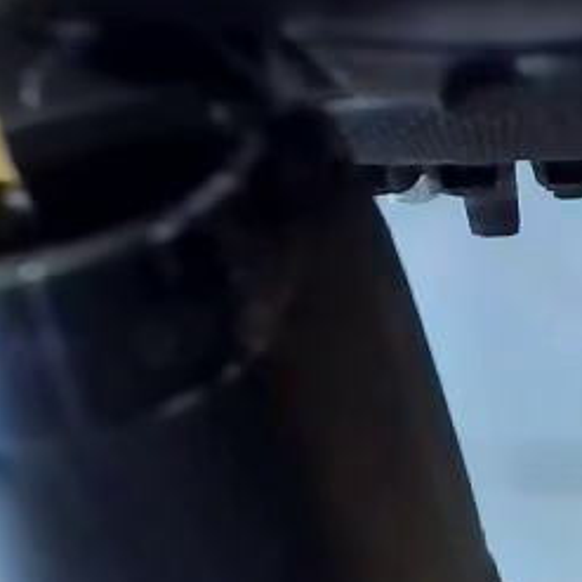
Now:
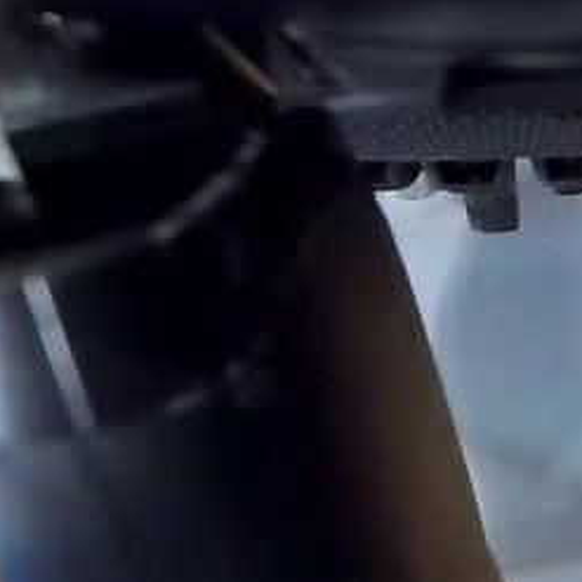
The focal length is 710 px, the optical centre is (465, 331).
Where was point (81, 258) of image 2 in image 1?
on the gripper
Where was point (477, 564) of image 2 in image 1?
on the gripper
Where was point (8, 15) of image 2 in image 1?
on the gripper
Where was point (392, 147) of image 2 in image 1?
on the gripper
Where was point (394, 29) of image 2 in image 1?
on the gripper
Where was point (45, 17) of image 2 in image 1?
on the gripper
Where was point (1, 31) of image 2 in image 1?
on the gripper
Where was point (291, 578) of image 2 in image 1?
on the gripper
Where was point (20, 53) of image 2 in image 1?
on the gripper
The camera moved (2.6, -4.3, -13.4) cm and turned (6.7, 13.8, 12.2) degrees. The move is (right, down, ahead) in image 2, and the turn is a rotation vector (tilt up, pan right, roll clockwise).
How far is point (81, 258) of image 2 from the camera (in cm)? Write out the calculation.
Same point in image 1: it moves with the camera, so can't triangulate
Depth ≈ 4.5 cm
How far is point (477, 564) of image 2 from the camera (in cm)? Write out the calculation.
Same point in image 1: it moves with the camera, so can't triangulate
Depth ≈ 7.0 cm
